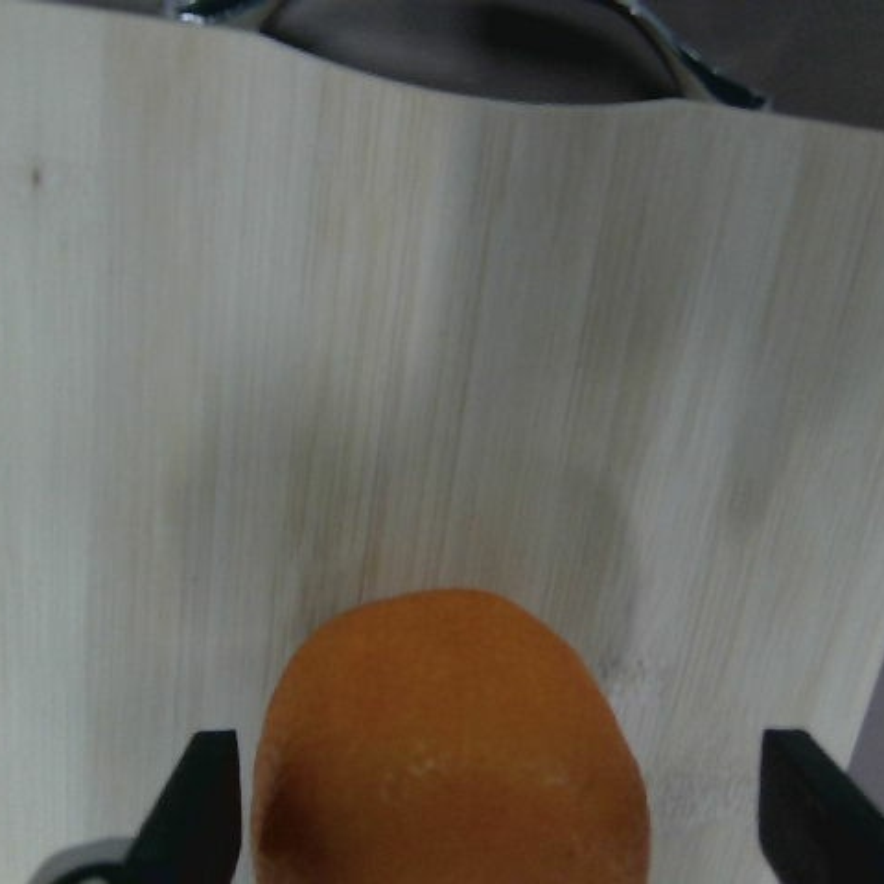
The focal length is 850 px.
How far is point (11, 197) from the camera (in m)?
0.157
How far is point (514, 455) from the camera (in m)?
0.181
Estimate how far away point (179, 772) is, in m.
0.130
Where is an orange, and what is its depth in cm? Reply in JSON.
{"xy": [444, 746], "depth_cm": 13.5}
